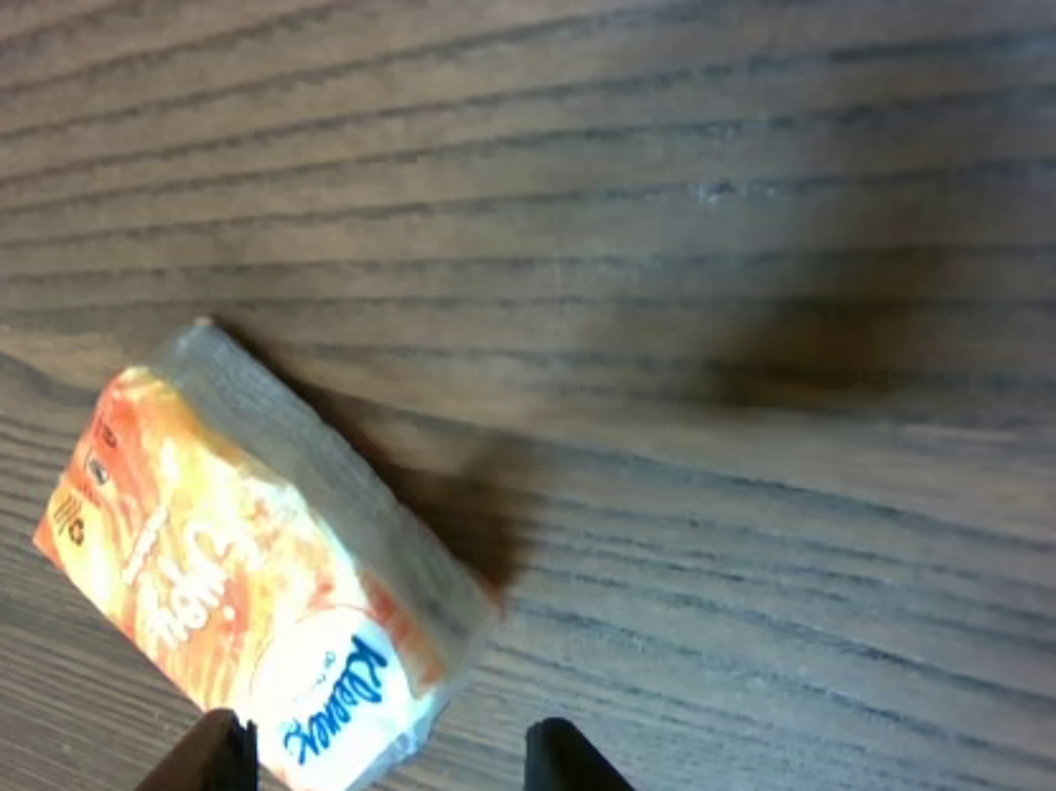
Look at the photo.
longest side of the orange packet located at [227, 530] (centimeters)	7.3
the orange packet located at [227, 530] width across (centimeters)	5.1
